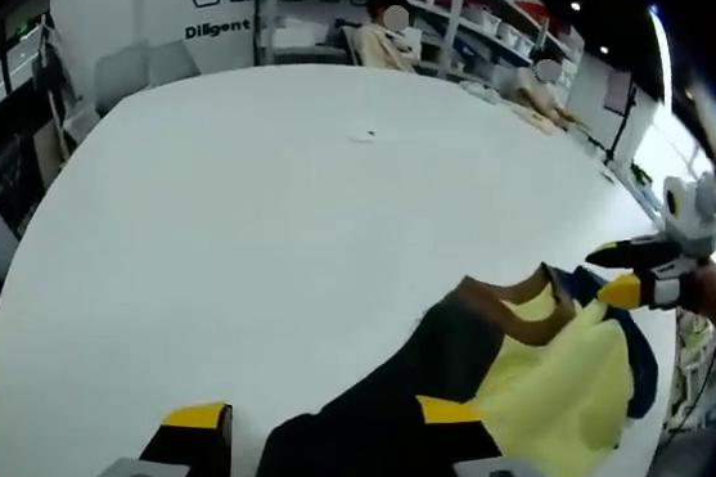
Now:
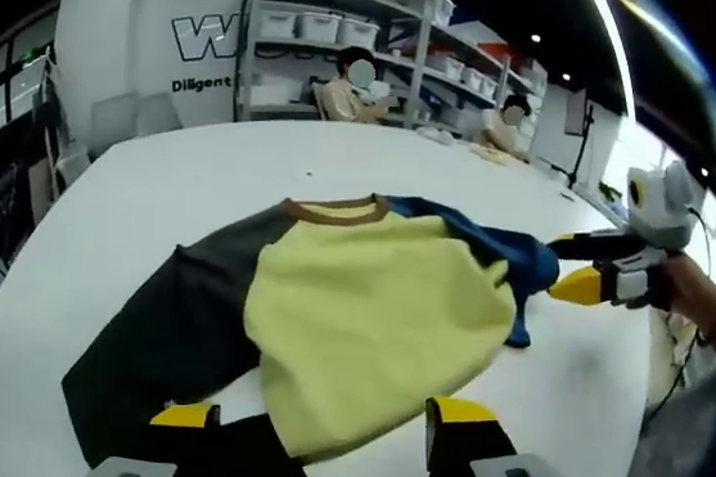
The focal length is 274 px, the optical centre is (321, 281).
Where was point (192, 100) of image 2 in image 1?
[208, 45]
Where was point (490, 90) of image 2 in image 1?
[527, 49]
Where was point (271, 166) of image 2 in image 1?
[316, 122]
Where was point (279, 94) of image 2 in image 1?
[304, 36]
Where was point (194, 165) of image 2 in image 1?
[220, 120]
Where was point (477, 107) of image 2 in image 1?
[513, 64]
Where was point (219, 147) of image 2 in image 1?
[246, 96]
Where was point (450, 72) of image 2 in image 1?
[486, 26]
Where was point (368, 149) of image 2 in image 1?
[418, 105]
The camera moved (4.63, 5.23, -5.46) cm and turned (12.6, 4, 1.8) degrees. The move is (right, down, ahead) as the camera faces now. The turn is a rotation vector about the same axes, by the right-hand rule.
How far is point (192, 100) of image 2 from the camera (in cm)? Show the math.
Match in image 1: (208, 45)
Lens distortion: too large to triangulate
Estimated depth ~ 179.9 cm
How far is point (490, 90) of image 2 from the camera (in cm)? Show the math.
Match in image 1: (527, 49)
Lens distortion: too large to triangulate
Estimated depth ~ 220.3 cm
